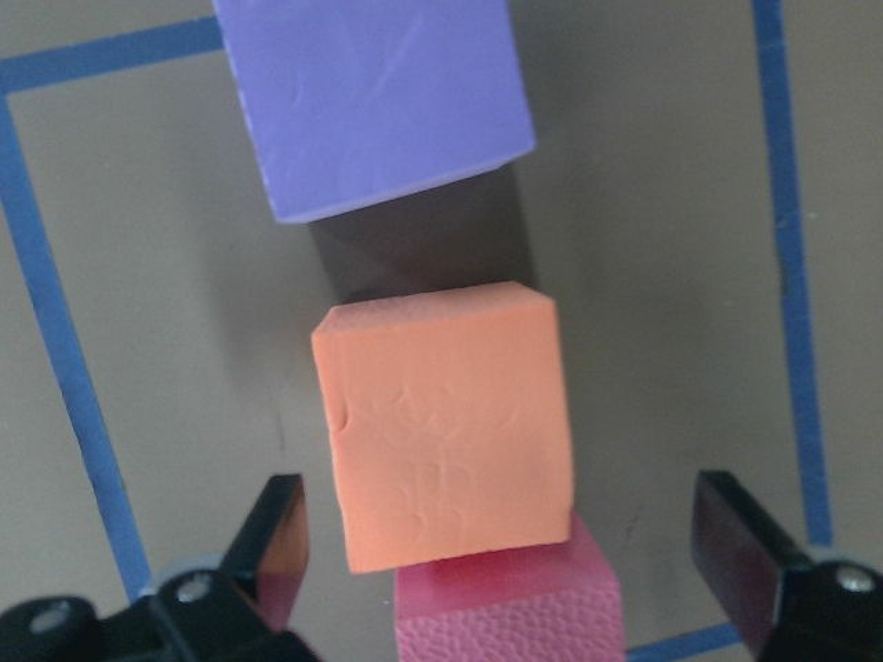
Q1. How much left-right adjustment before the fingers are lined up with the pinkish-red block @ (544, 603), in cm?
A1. 1.2 centimeters right.

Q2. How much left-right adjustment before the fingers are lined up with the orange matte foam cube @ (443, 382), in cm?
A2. 1.4 centimeters left.

